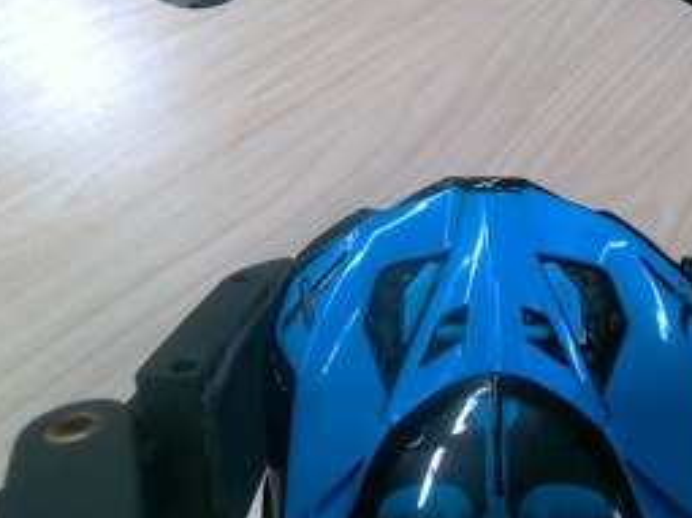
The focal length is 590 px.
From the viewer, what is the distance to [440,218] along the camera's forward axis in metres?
0.08

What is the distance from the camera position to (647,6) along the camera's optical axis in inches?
15.05

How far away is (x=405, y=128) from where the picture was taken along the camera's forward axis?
11.68 inches

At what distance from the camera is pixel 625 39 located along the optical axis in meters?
0.36

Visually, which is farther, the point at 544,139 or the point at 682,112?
the point at 682,112

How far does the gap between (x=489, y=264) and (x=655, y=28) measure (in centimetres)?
38.2

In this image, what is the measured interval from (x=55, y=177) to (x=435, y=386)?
0.24m

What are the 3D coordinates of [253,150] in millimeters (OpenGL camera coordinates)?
(-42, 50, -281)

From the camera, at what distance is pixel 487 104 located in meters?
0.31

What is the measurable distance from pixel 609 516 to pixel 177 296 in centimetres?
19.7

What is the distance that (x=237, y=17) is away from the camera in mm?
336

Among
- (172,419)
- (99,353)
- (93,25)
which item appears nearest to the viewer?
(172,419)

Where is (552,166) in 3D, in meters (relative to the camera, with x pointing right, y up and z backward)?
(0.105, 0.047, -0.288)

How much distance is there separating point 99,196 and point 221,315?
0.670ft

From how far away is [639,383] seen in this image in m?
0.07

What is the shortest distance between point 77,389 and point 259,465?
0.16 meters

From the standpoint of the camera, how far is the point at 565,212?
0.08m

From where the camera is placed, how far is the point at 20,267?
0.24 metres

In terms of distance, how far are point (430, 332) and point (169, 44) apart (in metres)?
0.29

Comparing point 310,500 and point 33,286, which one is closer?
point 310,500

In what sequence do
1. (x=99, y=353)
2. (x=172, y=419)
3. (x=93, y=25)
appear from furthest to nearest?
(x=93, y=25) → (x=99, y=353) → (x=172, y=419)

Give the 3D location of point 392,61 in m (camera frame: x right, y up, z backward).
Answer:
(0.026, 0.110, -0.325)
